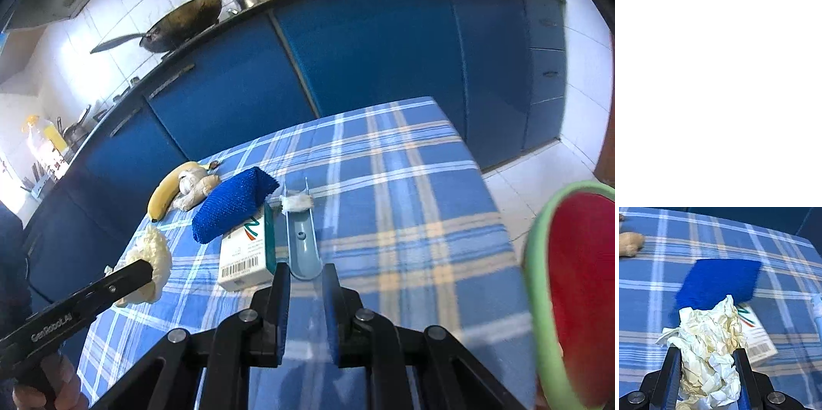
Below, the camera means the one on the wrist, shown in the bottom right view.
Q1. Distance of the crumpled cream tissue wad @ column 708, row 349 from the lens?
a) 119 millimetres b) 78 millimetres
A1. a

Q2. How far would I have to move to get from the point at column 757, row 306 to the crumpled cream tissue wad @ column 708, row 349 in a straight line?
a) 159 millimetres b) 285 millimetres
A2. a

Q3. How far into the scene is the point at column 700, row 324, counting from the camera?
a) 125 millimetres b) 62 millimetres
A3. a

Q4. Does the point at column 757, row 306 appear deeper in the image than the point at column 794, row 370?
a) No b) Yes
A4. b

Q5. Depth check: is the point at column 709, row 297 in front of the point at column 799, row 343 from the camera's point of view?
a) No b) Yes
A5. b

